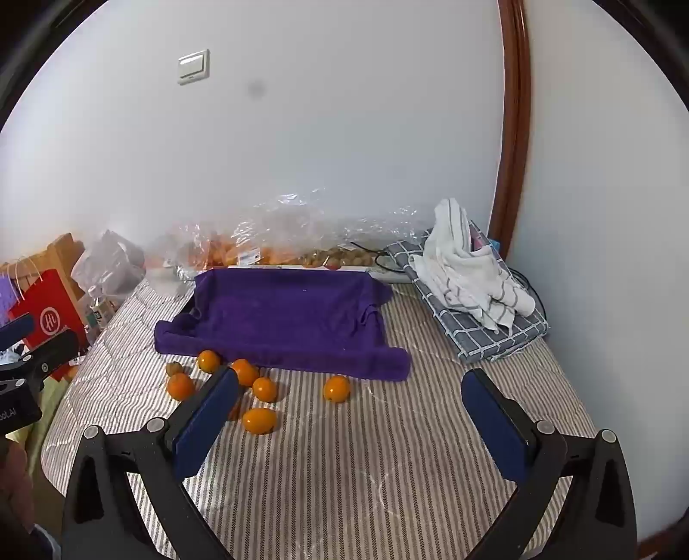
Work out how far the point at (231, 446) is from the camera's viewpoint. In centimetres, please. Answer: 25.1 cm
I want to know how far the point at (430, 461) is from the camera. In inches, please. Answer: 9.7 in
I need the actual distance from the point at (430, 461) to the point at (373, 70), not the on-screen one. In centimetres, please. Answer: 71.4 cm
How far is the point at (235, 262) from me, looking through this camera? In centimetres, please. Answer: 56.4 cm
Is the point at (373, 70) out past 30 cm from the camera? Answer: yes
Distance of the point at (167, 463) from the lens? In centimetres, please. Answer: 4.7 cm
